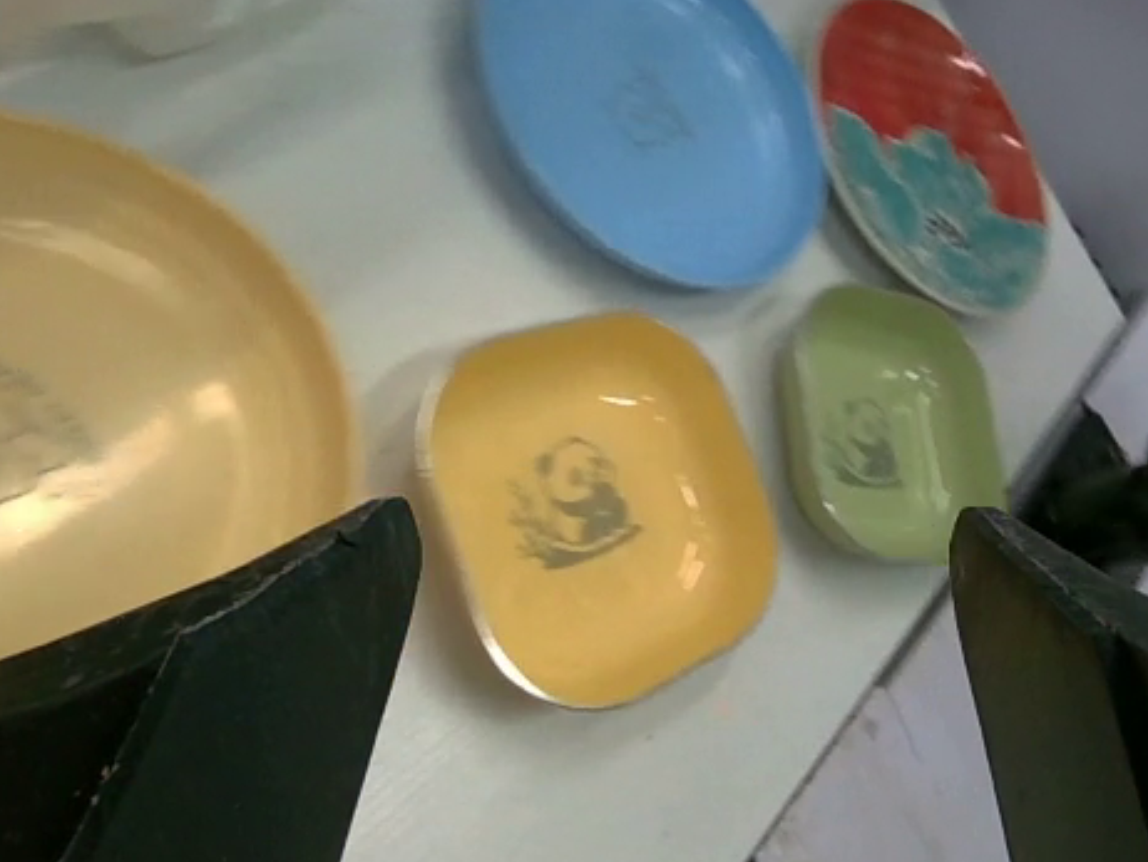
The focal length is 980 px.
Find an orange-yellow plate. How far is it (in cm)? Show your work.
Location: (587, 463)
Endpoints: (539, 329), (663, 680)
Size in the image = sqrt((663 - 539)^2 + (680 - 329)^2) = 372 px
True size: about 14.4 cm
Depth = focal length * true size / size in the image = 980 * 14.4 / 372 = 37.9 cm
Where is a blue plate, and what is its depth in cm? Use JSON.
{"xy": [647, 98], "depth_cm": 48.9}
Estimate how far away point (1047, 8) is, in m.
0.727
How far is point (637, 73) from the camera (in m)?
0.488
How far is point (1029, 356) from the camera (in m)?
0.652
